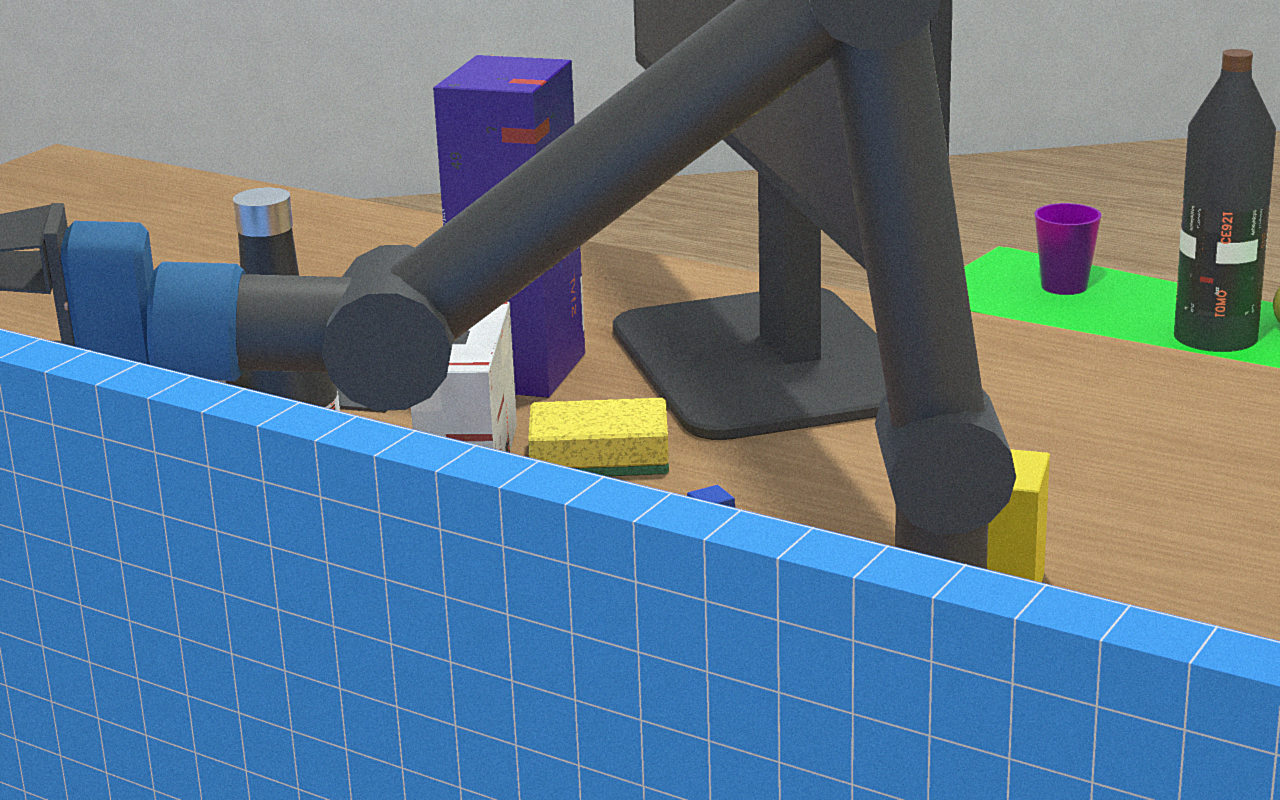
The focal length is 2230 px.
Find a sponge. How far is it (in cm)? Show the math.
Position in the image: (602, 435)
Opposite edges: (528, 441), (667, 435)
Size in pixels = √((667 - 528)² + (441 - 435)²) = 139 px
Real size ≈ 8.6 cm
Depth = focal length × real size / size in pixels = 2230 × 8.6 / 139 = 138.0 cm
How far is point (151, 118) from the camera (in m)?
4.156
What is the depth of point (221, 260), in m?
1.767
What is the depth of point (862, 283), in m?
3.778
